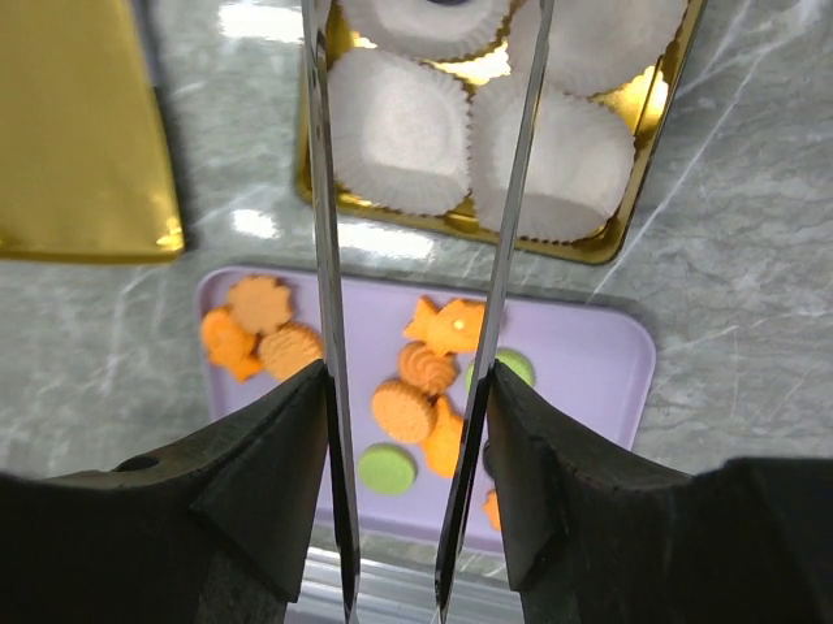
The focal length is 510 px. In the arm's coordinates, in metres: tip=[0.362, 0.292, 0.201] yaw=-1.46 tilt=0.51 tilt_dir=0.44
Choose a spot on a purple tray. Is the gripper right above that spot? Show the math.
Purple tray: at (591, 354)
Spot straight below the gripper: (473, 232)
Error right in the image ≈ 0.078 m
Error up in the image ≈ -0.080 m
Image right, in the arm's axes = (cos(yaw), sin(yaw)) = (cos(-1.46), sin(-1.46)) = (0.111, -0.994)
Image up, in the arm's axes = (-sin(yaw), cos(yaw)) = (0.994, 0.111)
Move = error right · image right + error up · image up = 0.078 · (0.111, -0.994) + (-0.080) · (0.994, 0.111) = (-0.071, -0.086) m
Target = tip + move = (0.362, 0.292) + (-0.071, -0.086) = (0.291, 0.206) m
Length of the move = √((-0.071)² + (-0.086)²) = 0.112 m
Lined up (within 0.02 m)? 0.112 ≥ 0.02, so no
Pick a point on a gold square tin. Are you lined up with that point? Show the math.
Gold square tin: at (87, 195)
Spot straight below the gripper: (473, 232)
Error right in the image ≈ -0.262 m
Error up in the image ≈ 0.016 m
Image right, in the arm's axes = (cos(yaw), sin(yaw)) = (cos(-1.46), sin(-1.46)) = (0.111, -0.994)
Image up, in the arm's axes = (-sin(yaw), cos(yaw)) = (0.994, 0.111)
Move = error right · image right + error up · image up = -0.262 · (0.111, -0.994) + 0.016 · (0.994, 0.111) = (-0.013, 0.262) m
Target = tip + move = (0.362, 0.292) + (-0.013, 0.262) = (0.349, 0.554) m
Length of the move = √((-0.013)² + 0.262²) = 0.262 m
Lined up (within 0.02 m)? 0.262 ≥ 0.02, so no
